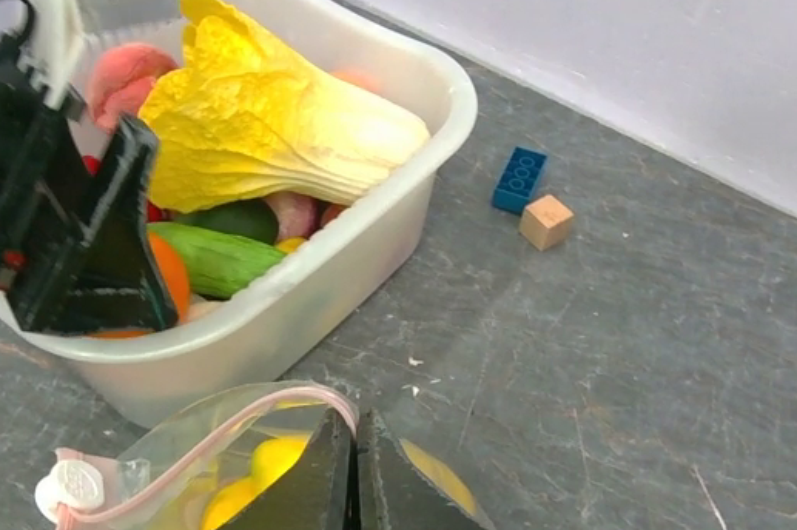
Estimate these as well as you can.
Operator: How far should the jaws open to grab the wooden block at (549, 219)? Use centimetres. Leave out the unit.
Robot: 4.0
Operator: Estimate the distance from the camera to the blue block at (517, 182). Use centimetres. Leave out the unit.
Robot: 58.6
